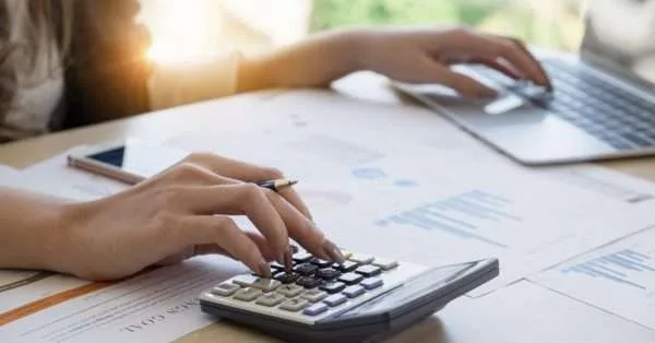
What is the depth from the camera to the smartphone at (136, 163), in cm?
150.8
